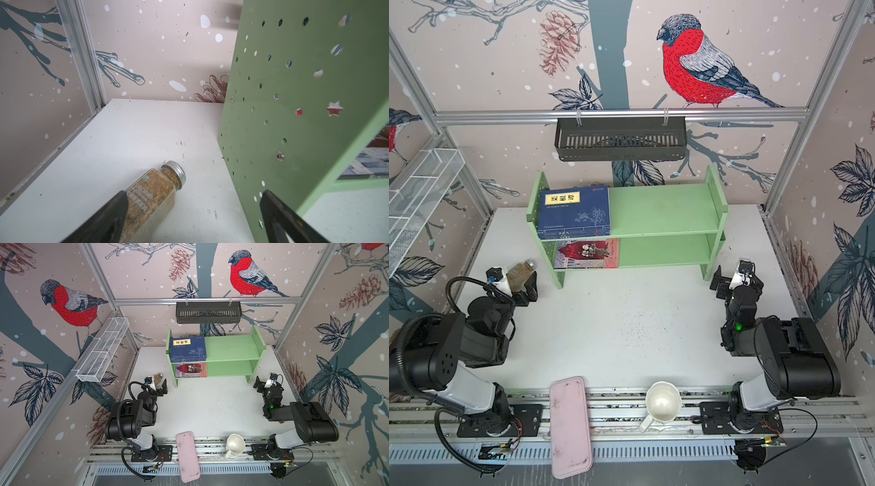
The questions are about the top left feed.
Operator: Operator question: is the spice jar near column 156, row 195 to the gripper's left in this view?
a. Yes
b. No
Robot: a
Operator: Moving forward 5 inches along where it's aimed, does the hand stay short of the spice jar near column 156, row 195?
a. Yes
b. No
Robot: b
